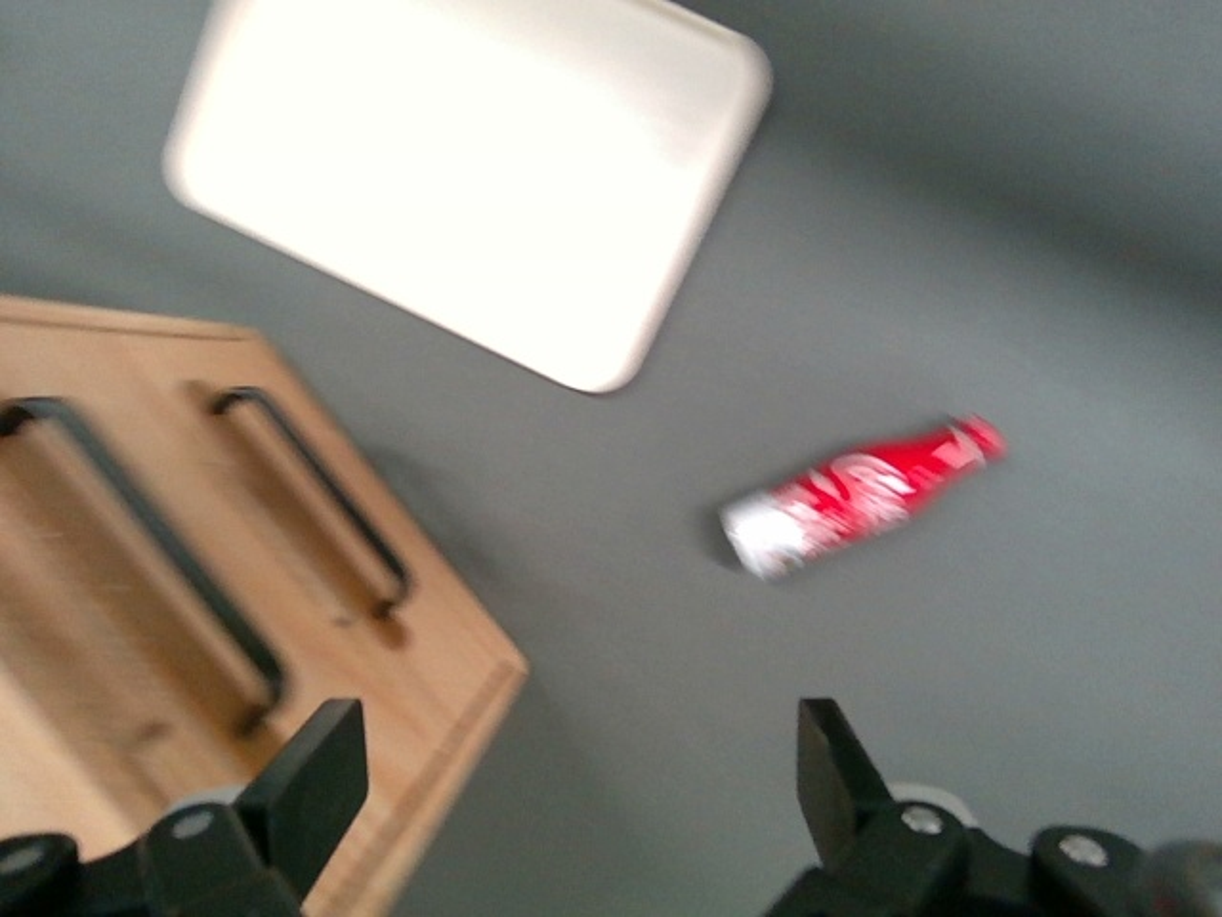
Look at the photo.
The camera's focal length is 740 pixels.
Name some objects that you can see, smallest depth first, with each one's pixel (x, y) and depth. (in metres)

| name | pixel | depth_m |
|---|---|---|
| wooden drawer cabinet | [195, 556] | 0.323 |
| red soda bottle | [863, 493] | 0.507 |
| white tray | [535, 182] | 0.532 |

